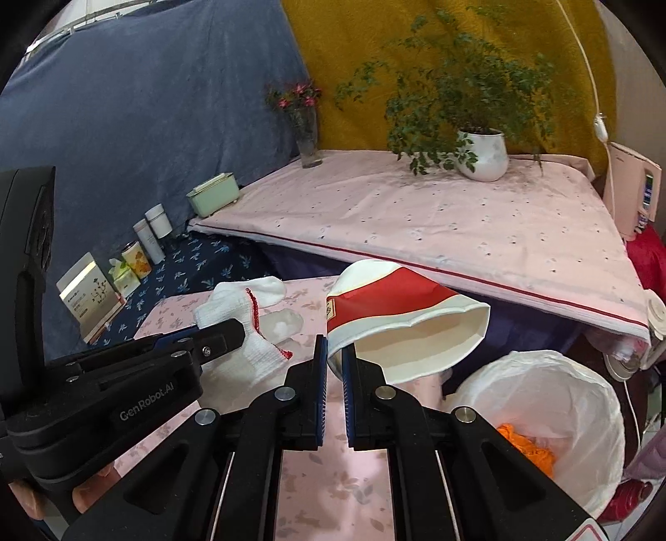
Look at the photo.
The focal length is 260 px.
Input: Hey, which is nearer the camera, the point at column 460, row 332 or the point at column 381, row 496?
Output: The point at column 460, row 332.
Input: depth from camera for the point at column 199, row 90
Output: 74.5cm.
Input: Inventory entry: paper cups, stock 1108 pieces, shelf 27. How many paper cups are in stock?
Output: There are 1108 pieces in stock.
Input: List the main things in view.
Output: Gripper, paper cup, white cloth, potted plant, vase of flowers, lined bin, bottles and containers.
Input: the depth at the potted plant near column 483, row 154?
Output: 53.0cm.
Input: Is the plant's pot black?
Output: No, it's white.
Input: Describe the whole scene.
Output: A black gripper holds a paper cup above a pink patterned surface with a white cloth on it. Behind it, a leafy plant in a white pot and a vase of flowers stand on a pink covered ledge, against blue and mustard fabric. A bin with a white liner sits on the right, and small containers stand on the left.
